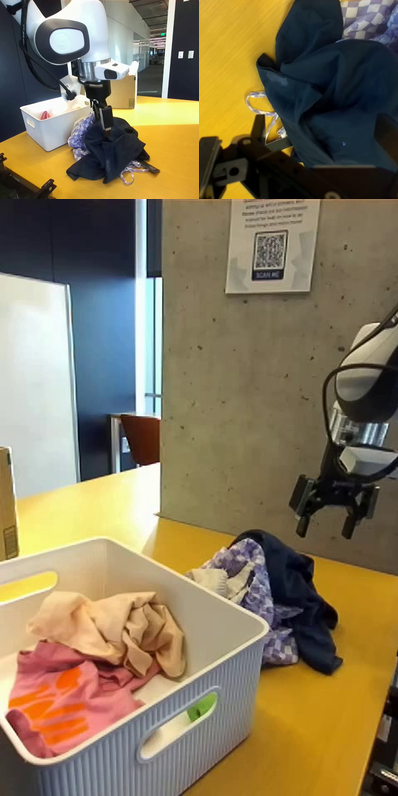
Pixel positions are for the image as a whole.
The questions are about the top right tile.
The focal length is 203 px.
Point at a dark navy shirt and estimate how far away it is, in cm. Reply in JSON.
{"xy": [346, 94], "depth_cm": 25.2}
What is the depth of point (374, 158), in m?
0.25
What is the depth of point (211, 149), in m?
0.10
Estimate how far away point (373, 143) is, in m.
0.24
